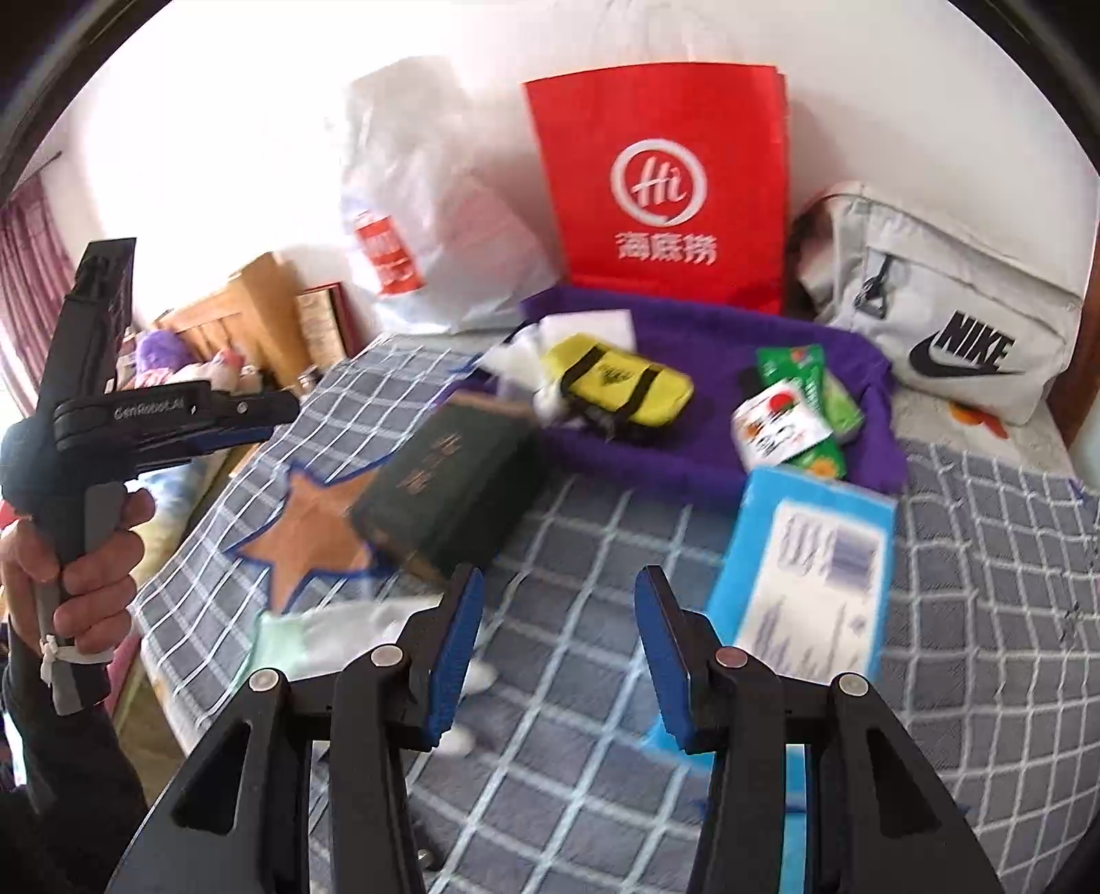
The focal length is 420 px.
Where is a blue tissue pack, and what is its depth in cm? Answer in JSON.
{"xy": [804, 571], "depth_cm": 16.7}
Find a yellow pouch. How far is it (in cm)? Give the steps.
Location: (619, 382)
Endpoints: (541, 362), (677, 418)
Apparent size = sqrt((677 - 541)^2 + (418 - 362)^2) = 147 px
Physical size: about 10.9 cm
Distance = focal length * physical size / apparent size = 420 * 10.9 / 147 = 31.1 cm
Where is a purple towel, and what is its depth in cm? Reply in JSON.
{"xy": [722, 330], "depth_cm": 37.0}
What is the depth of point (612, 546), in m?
0.26
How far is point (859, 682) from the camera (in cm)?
6.1
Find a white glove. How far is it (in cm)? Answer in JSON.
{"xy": [330, 632], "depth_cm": 24.1}
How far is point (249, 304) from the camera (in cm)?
70.4
